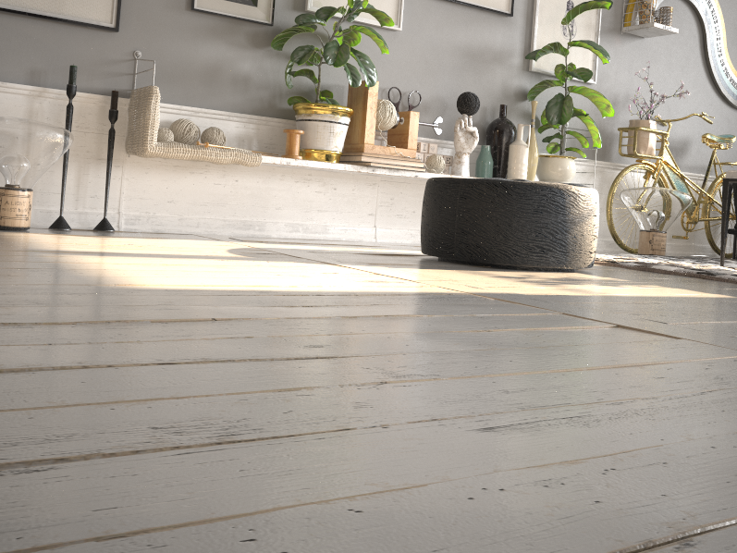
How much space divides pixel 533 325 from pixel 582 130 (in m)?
3.90

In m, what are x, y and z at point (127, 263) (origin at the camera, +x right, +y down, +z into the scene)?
(-0.66, -0.04, 2.28)

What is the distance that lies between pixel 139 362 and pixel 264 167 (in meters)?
3.11

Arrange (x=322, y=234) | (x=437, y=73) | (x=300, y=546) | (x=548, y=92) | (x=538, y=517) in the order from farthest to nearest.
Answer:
(x=548, y=92)
(x=437, y=73)
(x=322, y=234)
(x=538, y=517)
(x=300, y=546)

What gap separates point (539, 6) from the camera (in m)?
4.88

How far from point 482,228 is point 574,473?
2402mm

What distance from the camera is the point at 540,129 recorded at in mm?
4912

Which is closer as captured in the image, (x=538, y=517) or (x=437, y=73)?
(x=538, y=517)

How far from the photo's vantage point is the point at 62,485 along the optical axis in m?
0.62

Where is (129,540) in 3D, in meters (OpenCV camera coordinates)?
(-0.15, 0.16, 0.53)

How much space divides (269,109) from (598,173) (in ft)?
7.90

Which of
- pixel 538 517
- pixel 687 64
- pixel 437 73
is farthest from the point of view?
pixel 687 64

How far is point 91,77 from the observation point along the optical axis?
3.58 metres

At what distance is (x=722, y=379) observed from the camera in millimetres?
1202

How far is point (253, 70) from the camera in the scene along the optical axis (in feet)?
13.0

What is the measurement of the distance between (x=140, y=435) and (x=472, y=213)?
2.45 metres

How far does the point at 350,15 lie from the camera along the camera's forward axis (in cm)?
386

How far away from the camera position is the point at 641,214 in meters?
4.98

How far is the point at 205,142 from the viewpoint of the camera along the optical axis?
11.7 ft

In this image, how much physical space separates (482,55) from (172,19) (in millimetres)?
1869

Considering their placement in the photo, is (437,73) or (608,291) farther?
(437,73)

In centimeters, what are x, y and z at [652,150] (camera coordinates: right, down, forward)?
(185, -82, 523)

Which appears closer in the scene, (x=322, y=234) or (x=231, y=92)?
(x=231, y=92)
